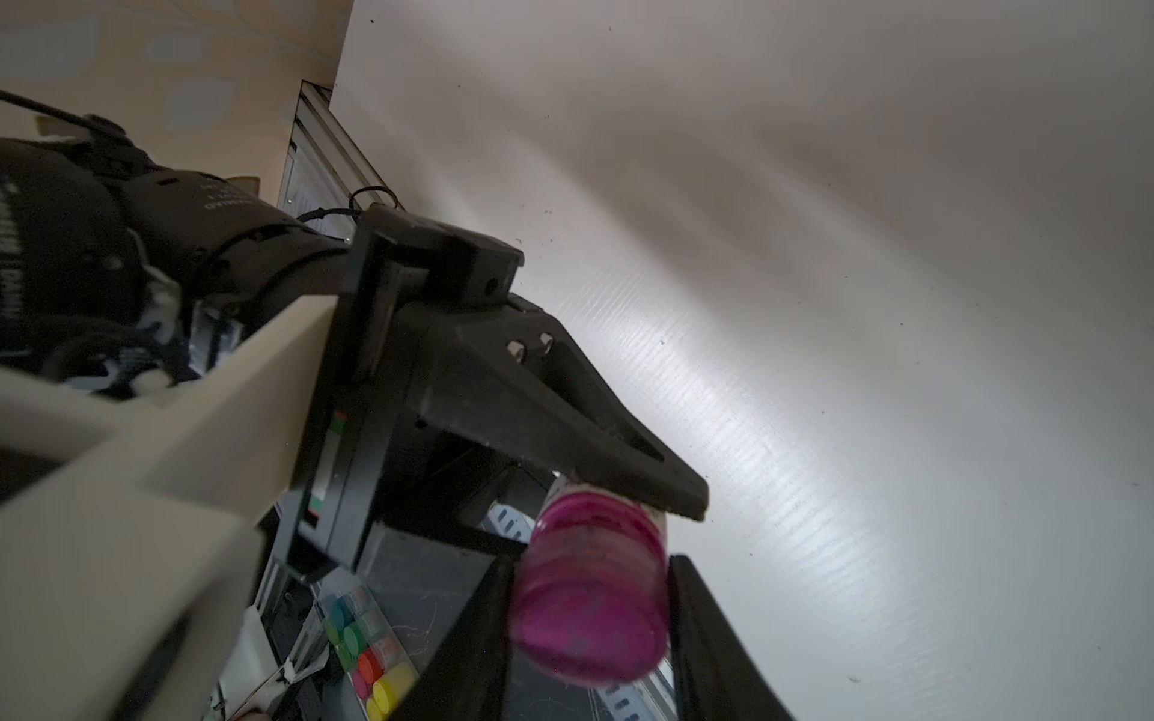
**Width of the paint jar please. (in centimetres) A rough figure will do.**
Around 3 centimetres.

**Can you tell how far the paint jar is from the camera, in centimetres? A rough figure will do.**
Around 8 centimetres.

